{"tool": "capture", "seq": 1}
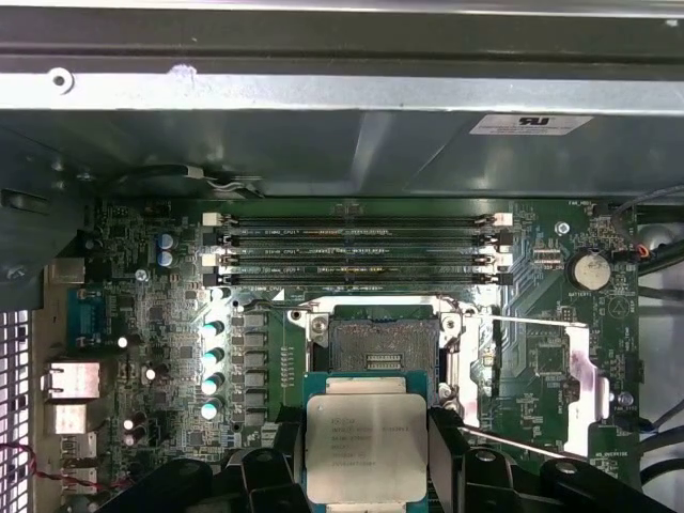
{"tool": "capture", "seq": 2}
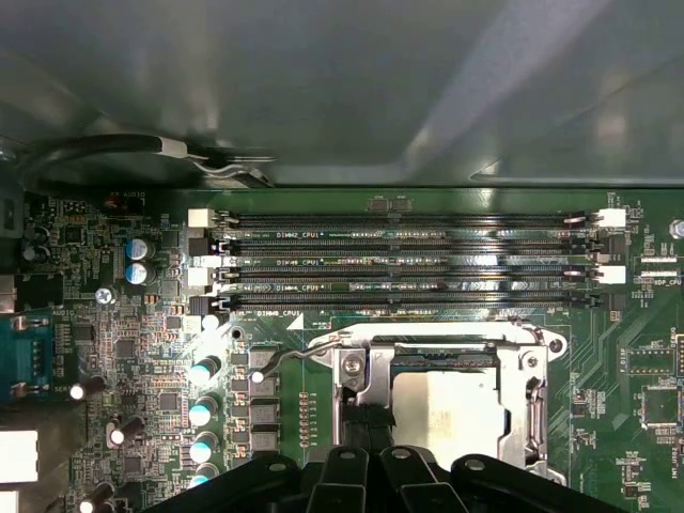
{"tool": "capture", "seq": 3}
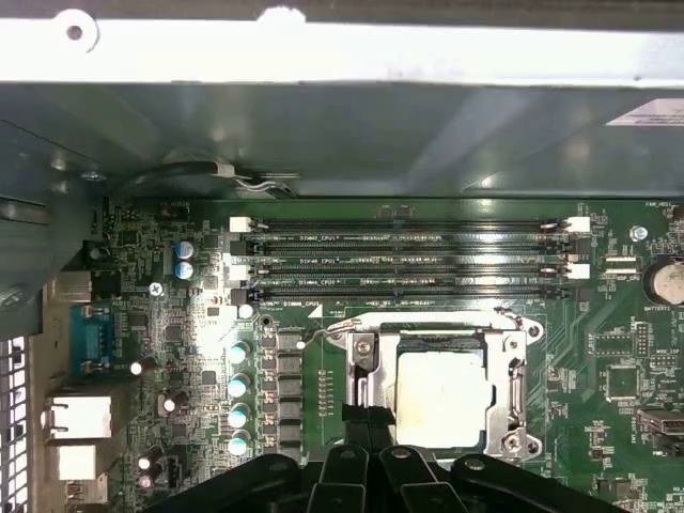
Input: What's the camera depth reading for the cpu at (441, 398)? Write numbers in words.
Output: One hundred ninety-four millimetres
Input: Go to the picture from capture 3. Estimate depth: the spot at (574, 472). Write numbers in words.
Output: Two hundred five millimetres
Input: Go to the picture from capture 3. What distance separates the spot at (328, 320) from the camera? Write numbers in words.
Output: One hundred ninety-nine millimetres
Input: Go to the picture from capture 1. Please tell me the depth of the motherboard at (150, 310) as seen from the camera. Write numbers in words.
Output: Two hundred twenty-seven millimetres
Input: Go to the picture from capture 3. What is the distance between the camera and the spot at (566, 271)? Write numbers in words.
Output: One hundred eighty-nine millimetres
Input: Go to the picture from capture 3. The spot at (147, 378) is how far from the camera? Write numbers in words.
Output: One hundred ninety-six millimetres
